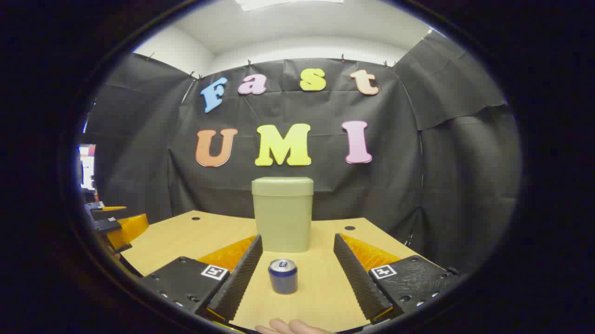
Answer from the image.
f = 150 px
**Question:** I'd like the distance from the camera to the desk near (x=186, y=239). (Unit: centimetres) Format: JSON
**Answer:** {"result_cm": 42.6}

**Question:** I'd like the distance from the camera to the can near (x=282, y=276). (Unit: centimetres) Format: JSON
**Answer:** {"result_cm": 22.7}

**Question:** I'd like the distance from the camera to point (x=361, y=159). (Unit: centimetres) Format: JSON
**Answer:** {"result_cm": 81.5}

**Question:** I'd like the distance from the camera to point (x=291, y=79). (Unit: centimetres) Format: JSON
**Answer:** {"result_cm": 90.7}

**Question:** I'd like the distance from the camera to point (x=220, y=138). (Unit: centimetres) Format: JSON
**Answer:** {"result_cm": 88.7}

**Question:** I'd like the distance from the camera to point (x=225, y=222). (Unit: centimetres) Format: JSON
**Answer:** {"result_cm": 70.3}

